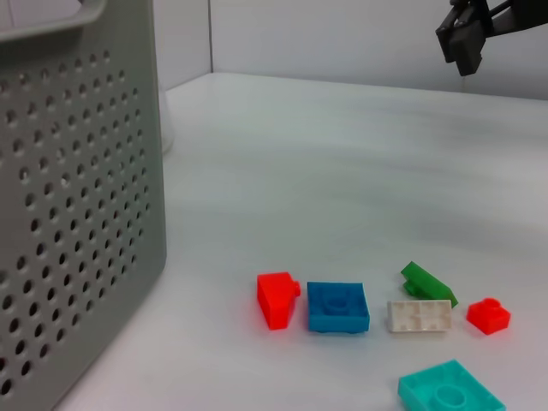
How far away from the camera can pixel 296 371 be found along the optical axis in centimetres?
25.4

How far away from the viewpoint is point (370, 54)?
0.787 meters

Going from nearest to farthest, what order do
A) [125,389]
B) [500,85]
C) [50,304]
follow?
[50,304] < [125,389] < [500,85]

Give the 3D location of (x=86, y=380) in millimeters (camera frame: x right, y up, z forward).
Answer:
(-86, -81, 247)

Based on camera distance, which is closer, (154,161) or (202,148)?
(154,161)

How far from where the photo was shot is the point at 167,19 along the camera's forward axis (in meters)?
0.722

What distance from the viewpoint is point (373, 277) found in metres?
0.327

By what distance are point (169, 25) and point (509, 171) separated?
0.487m

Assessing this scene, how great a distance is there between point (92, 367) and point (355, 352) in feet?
0.427

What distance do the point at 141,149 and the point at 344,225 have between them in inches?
7.03

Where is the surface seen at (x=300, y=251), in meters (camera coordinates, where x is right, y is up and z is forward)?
(0.022, -0.029, 0.355)

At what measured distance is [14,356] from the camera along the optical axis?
190mm

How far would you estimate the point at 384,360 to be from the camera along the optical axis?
0.260 m

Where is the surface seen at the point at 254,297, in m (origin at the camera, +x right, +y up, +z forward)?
(-0.008, -0.052, 0.307)

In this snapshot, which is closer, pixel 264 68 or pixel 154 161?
pixel 154 161

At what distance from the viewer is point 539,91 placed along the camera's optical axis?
74.2 centimetres

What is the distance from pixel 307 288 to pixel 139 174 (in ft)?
0.370

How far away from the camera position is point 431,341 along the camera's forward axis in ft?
0.899

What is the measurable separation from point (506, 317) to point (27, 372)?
9.14 inches

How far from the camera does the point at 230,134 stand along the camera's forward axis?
1.892ft

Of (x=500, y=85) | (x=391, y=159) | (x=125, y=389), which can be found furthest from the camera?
(x=500, y=85)

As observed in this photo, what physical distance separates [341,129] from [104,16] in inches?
15.98

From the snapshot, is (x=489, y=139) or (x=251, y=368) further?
(x=489, y=139)
